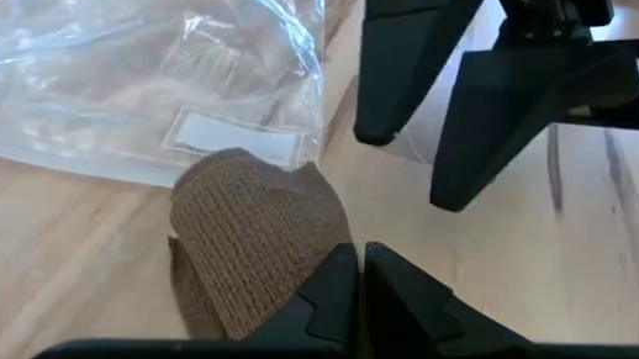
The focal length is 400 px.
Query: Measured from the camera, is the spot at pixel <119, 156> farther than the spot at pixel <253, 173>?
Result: yes
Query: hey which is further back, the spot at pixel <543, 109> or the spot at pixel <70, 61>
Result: the spot at pixel <70, 61>
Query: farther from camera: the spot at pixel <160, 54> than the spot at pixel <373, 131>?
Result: yes
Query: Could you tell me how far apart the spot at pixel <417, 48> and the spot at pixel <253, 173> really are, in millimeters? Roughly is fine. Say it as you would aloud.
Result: sixty-one millimetres
